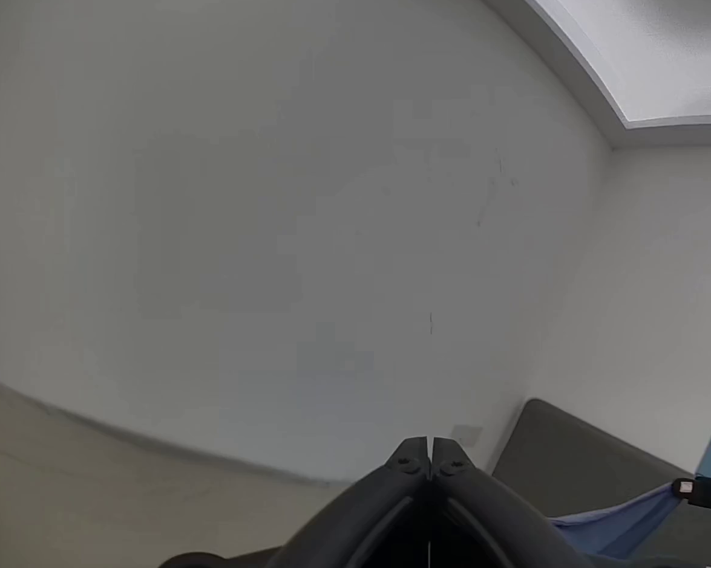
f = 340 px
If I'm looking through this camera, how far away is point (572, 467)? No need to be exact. 39 in
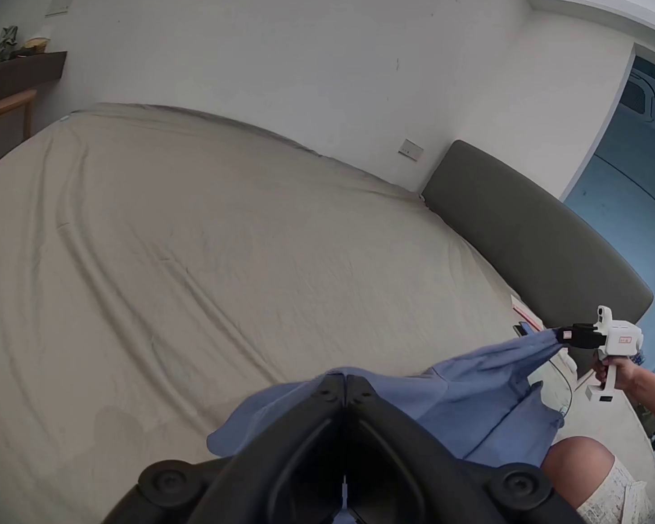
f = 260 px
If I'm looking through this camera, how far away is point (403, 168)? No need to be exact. 60 in
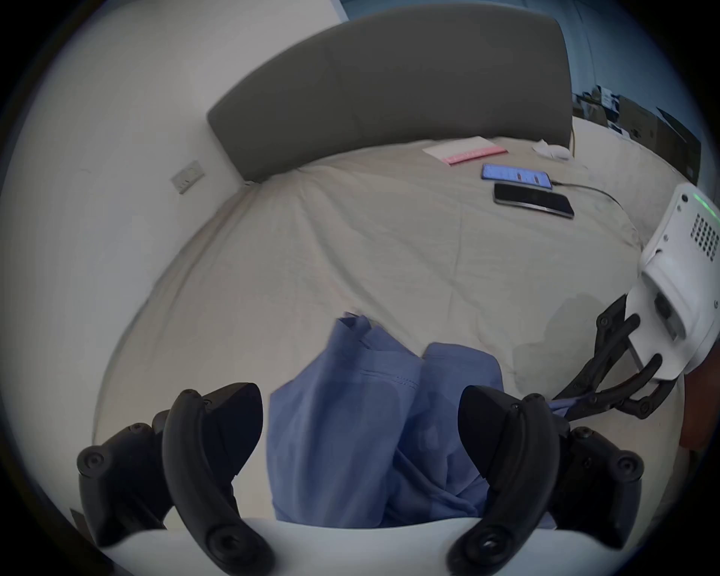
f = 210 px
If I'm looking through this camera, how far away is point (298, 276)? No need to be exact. 13 in
